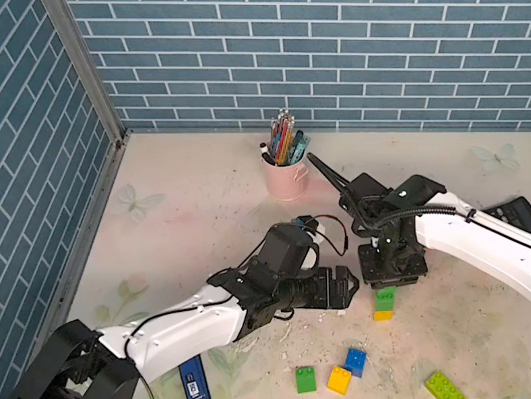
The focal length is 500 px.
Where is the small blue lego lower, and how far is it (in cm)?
(356, 361), 83.8 cm
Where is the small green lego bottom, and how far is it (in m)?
(306, 377), 0.838 m
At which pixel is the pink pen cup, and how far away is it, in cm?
(286, 182), 105.5 cm
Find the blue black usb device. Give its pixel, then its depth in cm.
(197, 387), 81.5 cm
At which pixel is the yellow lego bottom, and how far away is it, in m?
(339, 381), 0.838 m
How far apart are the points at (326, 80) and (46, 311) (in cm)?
75.4
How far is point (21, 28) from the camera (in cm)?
89.8
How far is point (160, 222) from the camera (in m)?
1.067
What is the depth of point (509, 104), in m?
1.216
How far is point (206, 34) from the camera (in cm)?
106.2
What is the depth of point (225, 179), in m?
1.132
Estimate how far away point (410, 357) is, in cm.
88.6
